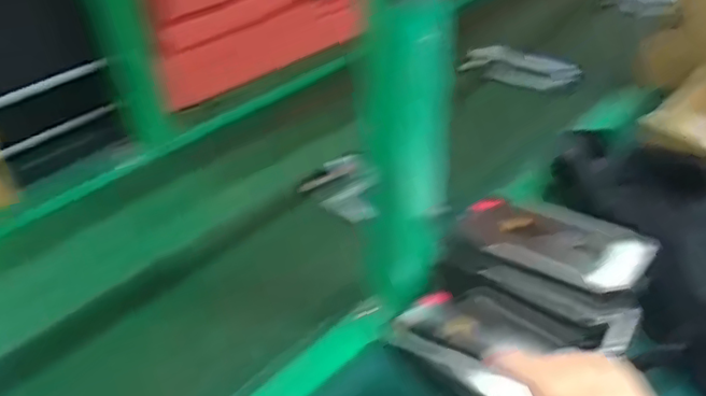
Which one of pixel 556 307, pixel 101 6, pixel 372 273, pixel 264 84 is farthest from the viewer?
pixel 264 84

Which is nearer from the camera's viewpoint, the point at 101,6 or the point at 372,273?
the point at 372,273

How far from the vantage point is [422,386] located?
51.5cm

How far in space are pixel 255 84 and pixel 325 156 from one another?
0.123 meters

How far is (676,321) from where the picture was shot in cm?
51.5

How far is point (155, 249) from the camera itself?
0.740 meters

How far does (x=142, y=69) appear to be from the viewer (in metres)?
0.759

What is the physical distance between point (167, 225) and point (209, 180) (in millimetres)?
68

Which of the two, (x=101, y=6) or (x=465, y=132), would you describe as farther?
(x=465, y=132)

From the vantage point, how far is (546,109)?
2.839ft

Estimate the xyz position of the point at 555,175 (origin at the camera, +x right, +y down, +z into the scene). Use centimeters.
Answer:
(22.0, -2.4, 69.9)

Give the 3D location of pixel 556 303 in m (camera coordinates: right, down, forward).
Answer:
(0.164, 0.085, 0.514)

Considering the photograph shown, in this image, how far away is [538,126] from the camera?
877 millimetres

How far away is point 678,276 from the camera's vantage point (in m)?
0.514

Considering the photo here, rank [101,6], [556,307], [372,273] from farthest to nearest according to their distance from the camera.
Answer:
1. [101,6]
2. [372,273]
3. [556,307]

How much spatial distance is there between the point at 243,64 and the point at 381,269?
342 mm

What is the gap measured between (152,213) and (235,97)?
0.166 m

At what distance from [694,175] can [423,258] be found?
0.255 metres

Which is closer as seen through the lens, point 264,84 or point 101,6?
point 101,6

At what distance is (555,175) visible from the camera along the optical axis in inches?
27.51

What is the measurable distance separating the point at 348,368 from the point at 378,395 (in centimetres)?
3.3

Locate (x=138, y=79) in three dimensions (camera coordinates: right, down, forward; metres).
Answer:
(-0.236, -0.130, 0.759)

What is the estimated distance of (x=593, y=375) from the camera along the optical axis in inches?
15.49
